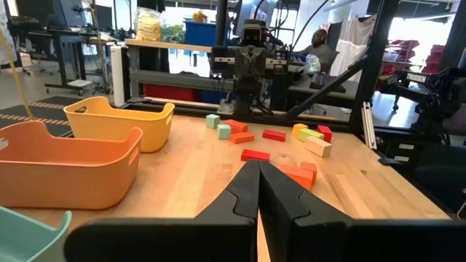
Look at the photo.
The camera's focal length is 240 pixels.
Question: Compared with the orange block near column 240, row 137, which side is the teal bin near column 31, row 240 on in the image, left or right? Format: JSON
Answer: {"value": "left"}

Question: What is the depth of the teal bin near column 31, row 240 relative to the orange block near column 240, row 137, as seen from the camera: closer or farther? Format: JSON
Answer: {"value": "closer"}

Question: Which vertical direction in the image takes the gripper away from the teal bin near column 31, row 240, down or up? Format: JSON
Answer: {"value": "up"}

